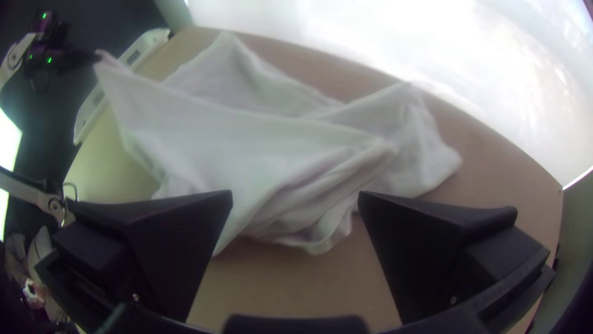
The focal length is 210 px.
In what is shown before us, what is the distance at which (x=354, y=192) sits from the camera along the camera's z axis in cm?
22.9

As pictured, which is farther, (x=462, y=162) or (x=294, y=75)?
(x=294, y=75)

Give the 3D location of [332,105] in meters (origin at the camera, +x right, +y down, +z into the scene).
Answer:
(0.051, -0.053, 0.307)

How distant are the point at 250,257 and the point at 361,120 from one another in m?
0.226

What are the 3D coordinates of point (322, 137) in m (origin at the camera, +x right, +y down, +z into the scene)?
(0.031, -0.006, 0.260)

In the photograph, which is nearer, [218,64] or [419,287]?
[419,287]

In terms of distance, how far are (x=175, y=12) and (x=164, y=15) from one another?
24.5 centimetres

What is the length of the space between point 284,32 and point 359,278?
77.5 cm

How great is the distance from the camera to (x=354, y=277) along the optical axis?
0.669ft

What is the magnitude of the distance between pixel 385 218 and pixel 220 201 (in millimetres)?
74

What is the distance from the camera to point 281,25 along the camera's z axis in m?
0.694

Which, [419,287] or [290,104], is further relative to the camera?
[290,104]

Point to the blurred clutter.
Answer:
[31, 293]

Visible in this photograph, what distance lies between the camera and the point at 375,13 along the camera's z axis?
46.4cm

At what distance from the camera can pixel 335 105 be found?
0.308 m

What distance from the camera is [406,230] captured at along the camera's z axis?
0.065 meters

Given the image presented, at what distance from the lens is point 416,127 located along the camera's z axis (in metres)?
0.248

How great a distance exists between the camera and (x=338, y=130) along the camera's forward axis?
0.849 feet
